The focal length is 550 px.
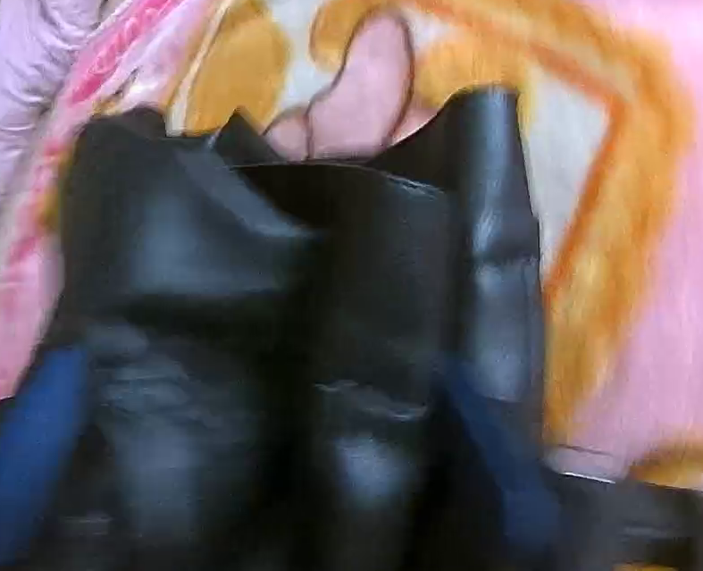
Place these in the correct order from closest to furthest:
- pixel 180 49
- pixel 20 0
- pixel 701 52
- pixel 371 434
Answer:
pixel 371 434 → pixel 701 52 → pixel 180 49 → pixel 20 0

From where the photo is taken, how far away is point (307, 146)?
0.963ft

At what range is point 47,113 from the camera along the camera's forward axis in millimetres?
858

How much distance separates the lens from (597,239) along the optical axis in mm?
172

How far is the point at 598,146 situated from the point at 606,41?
45mm

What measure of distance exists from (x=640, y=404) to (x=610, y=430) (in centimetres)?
1.2

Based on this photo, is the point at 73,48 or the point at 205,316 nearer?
the point at 205,316

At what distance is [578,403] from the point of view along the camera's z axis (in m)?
0.162

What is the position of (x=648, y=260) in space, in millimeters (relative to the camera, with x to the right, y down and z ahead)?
(96, -5, 157)

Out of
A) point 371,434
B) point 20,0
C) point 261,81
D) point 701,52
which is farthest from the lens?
point 20,0

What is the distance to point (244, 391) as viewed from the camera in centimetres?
10.4

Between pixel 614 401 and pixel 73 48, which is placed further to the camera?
pixel 73 48

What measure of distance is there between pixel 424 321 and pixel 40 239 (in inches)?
23.78

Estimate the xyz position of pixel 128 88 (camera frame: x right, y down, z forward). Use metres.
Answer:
(-0.230, -0.204, 0.510)

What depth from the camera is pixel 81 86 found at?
0.634 metres

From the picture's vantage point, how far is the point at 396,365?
99mm

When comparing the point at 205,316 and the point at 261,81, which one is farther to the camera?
the point at 261,81

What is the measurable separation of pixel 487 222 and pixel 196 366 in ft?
0.230

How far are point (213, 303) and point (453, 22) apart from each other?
20.2cm

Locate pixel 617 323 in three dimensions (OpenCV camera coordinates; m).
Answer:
(0.085, 0.014, 0.160)

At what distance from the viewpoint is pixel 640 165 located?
16.5 cm

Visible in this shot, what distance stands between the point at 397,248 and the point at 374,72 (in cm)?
19.7

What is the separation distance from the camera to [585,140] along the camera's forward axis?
18.3 centimetres
